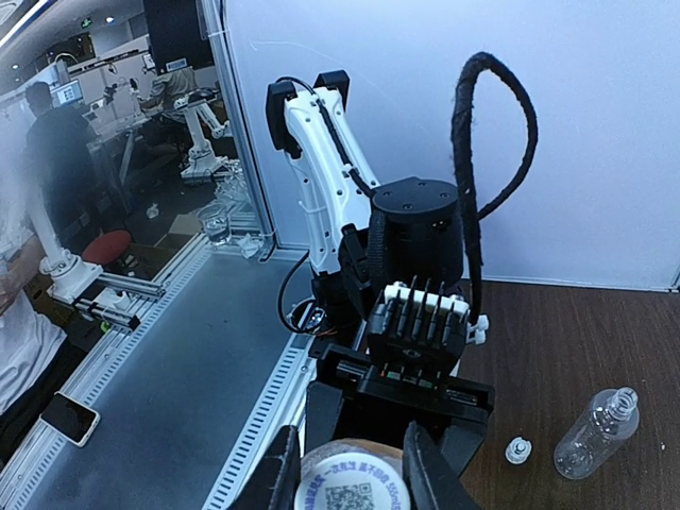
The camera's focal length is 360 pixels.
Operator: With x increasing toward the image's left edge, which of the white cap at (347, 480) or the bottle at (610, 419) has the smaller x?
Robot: the bottle
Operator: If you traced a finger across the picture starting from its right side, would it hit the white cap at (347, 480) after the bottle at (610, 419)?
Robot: yes
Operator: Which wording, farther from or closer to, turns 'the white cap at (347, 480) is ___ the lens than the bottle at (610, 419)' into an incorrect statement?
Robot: farther from
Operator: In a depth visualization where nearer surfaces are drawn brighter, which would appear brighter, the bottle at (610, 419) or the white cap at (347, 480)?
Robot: the white cap
